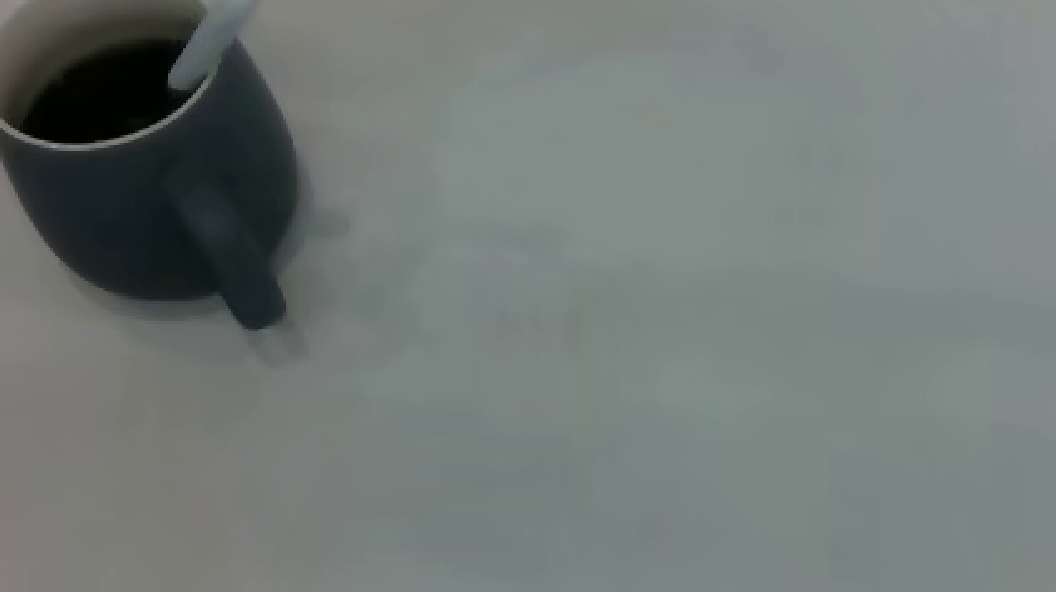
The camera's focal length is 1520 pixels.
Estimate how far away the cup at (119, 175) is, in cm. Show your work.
Real span ~ 9.3 cm
Endpoints: (33, 219), (273, 99)
Span in the image = sqrt((273 - 33)**2 + (219 - 99)**2) = 268 px
Depth = focal length * real span / span in the image = 1520 * 9.3 / 268 = 52.7 cm
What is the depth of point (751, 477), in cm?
52.1
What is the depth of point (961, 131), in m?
0.594
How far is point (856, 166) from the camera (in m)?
0.586
